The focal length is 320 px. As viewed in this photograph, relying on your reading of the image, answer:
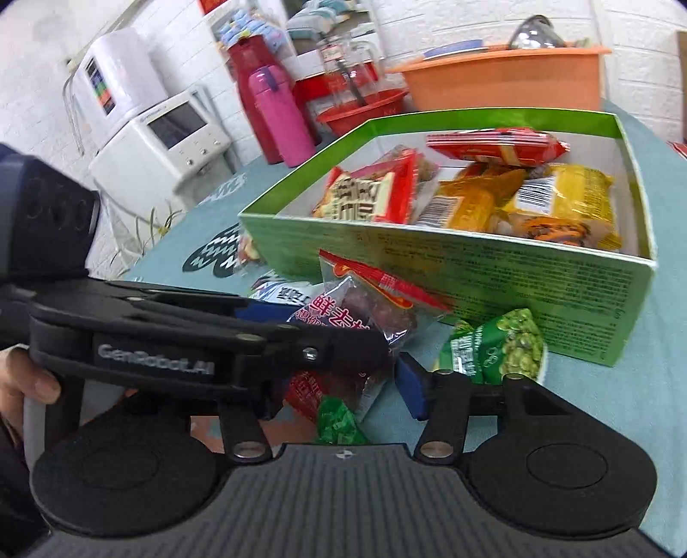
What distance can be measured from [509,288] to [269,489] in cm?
12.7

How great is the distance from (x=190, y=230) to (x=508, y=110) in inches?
20.08

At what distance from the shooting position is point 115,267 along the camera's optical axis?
923mm

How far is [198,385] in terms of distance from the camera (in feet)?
0.245

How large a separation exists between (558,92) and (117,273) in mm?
1272

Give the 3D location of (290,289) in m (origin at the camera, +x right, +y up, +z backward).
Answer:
(-0.037, -0.007, -0.207)

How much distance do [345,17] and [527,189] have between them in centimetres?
55.6

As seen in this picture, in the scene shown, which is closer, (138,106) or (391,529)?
(391,529)

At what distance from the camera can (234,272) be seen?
0.327m

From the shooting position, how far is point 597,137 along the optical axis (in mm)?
196

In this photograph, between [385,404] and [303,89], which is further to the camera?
[303,89]

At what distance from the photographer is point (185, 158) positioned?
0.676 metres

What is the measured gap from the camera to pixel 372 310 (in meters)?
0.140

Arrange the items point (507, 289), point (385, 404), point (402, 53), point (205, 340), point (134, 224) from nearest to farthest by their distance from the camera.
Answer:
point (205, 340)
point (507, 289)
point (385, 404)
point (402, 53)
point (134, 224)

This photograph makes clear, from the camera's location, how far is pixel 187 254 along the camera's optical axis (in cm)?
42.9

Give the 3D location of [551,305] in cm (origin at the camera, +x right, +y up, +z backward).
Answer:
(9.2, -1.2, -12.2)

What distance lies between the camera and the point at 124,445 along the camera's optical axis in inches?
1.86

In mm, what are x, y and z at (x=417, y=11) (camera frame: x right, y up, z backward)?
(137, 514, -442)

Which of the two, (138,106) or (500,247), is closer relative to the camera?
(500,247)

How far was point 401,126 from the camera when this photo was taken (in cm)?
32.7

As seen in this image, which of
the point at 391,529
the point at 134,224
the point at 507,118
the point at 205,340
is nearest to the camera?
the point at 391,529

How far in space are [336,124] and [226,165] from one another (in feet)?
1.486

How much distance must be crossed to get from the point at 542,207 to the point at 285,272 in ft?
0.681
